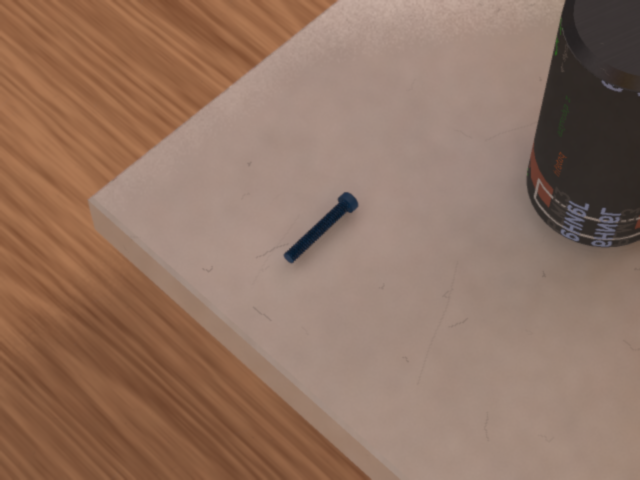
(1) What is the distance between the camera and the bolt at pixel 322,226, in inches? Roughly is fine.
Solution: 26 in from the camera.
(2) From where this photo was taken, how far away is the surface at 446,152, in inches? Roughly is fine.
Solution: Around 27 in.
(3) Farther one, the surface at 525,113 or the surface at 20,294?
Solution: The surface at 20,294 lies farther out.
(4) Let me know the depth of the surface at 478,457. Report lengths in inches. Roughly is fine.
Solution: It's about 24 in away.
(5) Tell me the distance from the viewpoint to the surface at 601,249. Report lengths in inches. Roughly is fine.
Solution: It's roughly 26 in from the lens.
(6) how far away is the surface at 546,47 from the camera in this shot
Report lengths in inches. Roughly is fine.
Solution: The depth is 28 in.
